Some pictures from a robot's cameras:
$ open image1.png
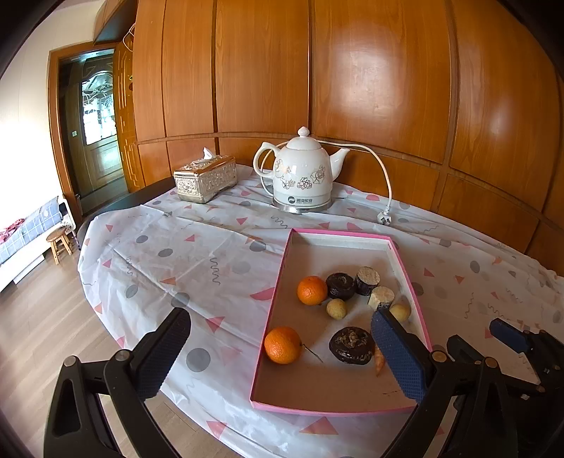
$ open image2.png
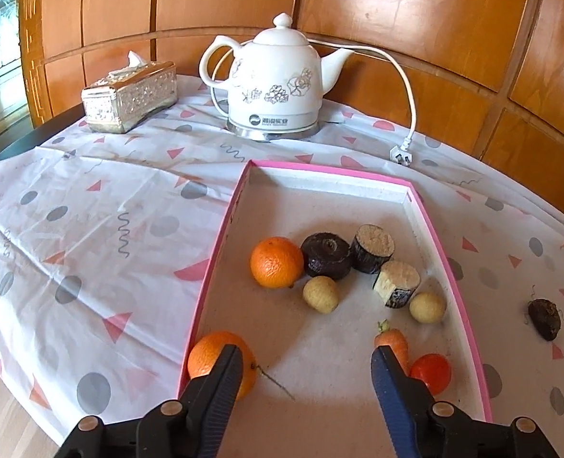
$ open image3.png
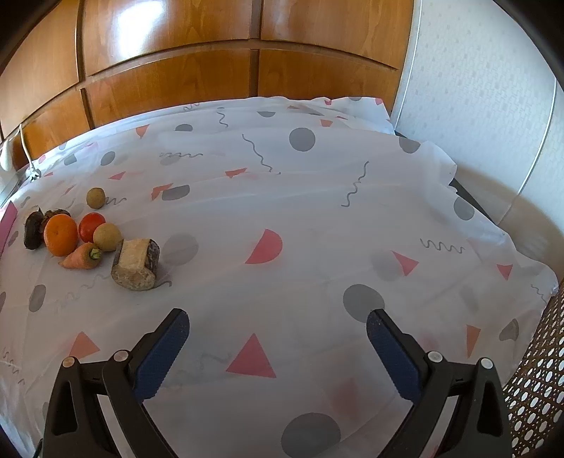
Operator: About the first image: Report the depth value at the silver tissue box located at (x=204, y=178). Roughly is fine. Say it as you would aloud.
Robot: Fifty-four centimetres
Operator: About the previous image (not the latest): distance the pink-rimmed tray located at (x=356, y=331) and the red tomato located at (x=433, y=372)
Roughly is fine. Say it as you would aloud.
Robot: Six centimetres
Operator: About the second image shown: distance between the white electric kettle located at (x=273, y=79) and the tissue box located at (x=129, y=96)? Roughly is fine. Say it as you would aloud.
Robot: Twenty-six centimetres
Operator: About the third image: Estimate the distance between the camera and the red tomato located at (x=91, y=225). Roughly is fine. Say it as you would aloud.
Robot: Fourteen centimetres
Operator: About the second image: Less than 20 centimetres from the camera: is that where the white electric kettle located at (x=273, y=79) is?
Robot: No
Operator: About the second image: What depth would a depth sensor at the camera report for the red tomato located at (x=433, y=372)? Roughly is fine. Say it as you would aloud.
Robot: Fifteen centimetres
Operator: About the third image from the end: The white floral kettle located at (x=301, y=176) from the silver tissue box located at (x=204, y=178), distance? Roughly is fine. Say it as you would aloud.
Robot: Twenty-seven centimetres
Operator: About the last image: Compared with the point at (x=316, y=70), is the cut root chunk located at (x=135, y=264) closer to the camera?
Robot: Yes
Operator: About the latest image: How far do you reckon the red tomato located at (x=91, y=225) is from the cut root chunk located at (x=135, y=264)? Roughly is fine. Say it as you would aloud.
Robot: Nine centimetres
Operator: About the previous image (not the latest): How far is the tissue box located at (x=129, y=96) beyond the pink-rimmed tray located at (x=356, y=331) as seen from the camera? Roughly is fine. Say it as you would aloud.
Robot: Twenty-four centimetres
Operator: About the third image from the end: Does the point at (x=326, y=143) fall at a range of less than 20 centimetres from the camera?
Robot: No
